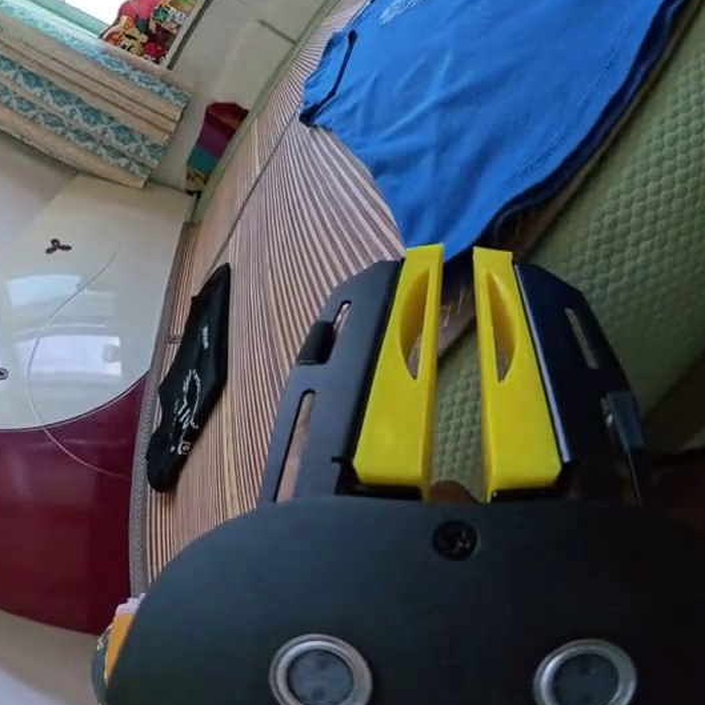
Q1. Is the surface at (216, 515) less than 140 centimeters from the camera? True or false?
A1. True.

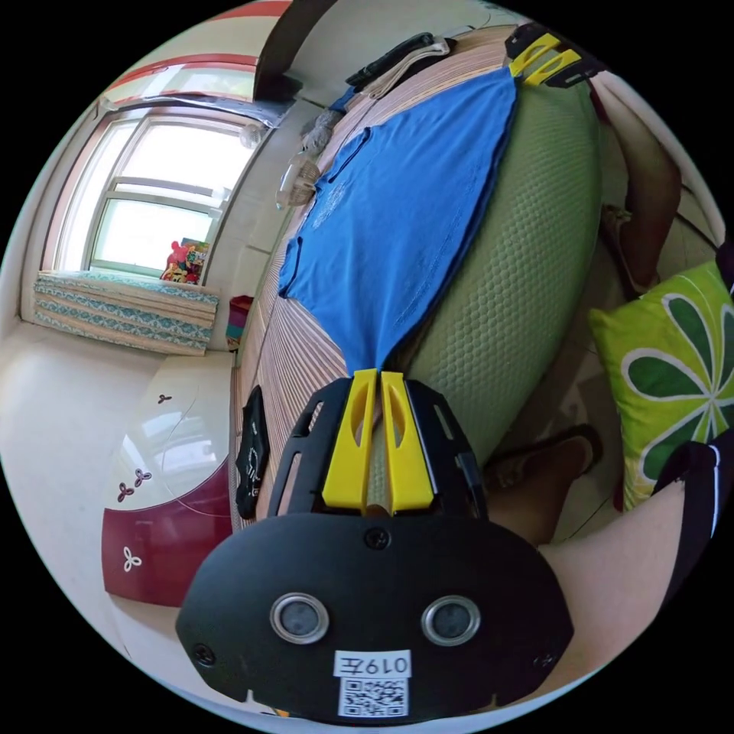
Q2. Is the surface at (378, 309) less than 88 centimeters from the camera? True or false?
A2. True.

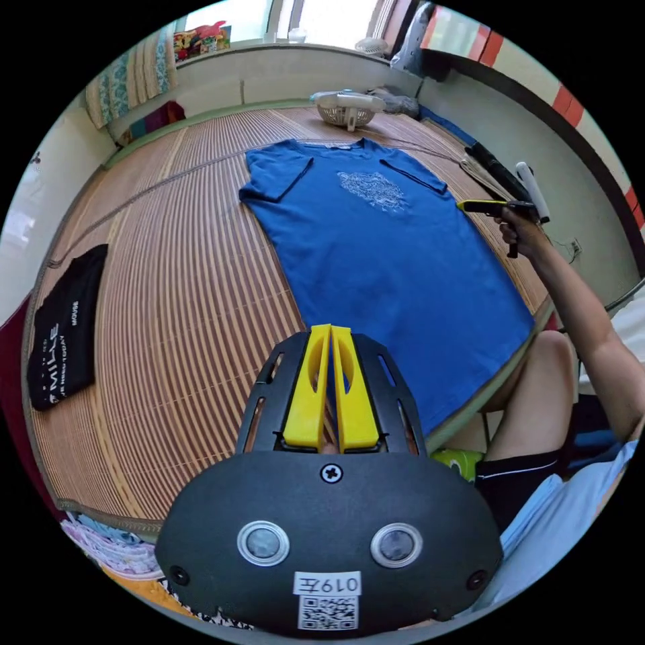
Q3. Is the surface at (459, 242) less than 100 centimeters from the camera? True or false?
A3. True.

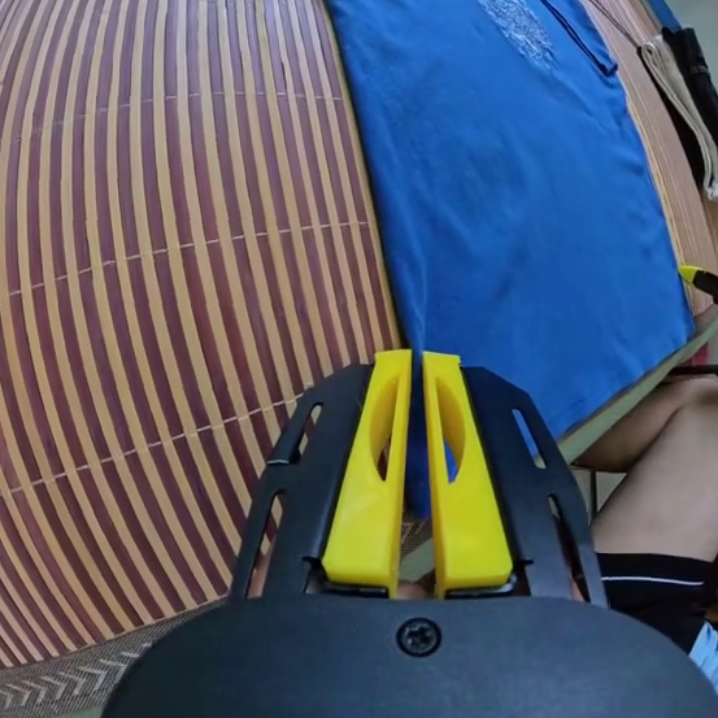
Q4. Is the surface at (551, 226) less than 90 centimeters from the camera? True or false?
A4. True.

